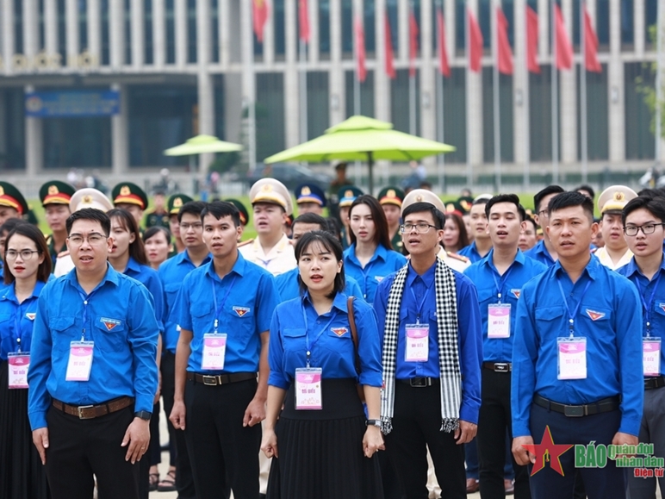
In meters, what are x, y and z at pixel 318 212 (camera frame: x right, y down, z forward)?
(-0.14, -0.36, 19.73)

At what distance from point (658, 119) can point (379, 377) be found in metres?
68.2

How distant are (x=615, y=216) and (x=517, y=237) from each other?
138 centimetres

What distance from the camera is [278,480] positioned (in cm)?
1106

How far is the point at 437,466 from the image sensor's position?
38.1ft

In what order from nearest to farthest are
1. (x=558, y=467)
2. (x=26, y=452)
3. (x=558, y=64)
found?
(x=558, y=467), (x=26, y=452), (x=558, y=64)

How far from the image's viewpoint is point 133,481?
35.9 feet

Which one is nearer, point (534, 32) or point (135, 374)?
point (135, 374)

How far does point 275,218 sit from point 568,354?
5.01 meters

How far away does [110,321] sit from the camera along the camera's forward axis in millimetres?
10868

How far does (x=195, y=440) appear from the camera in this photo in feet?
40.4

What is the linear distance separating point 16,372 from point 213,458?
1.37 metres

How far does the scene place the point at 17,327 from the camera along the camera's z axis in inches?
502

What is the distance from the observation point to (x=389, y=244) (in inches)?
582

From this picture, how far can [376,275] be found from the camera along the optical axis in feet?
47.9

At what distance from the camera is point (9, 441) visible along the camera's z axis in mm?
12706

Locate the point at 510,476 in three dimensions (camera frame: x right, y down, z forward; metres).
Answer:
(1.39, 1.77, 15.67)

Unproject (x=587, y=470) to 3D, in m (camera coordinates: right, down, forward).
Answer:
(1.27, 1.10, 10.00)

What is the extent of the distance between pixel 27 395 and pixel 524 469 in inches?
127

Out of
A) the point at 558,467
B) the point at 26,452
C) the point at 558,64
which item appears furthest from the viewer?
the point at 558,64

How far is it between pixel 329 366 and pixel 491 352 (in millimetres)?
3060

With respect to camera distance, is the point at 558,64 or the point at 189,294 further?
the point at 558,64

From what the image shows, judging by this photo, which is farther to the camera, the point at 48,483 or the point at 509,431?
the point at 509,431
